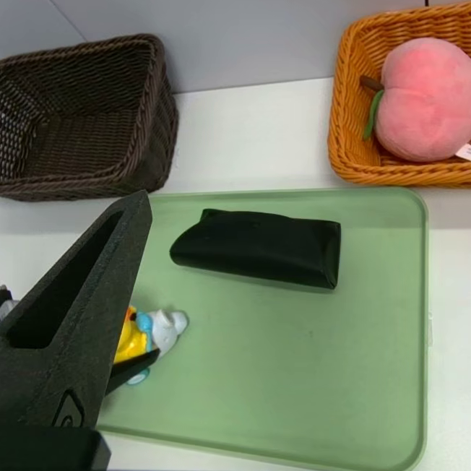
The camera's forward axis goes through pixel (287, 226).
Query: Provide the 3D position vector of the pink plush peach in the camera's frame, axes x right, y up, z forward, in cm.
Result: (13.0, 10.0, 41.7)
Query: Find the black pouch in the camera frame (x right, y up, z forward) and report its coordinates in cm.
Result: (-2.4, -2.0, 46.4)
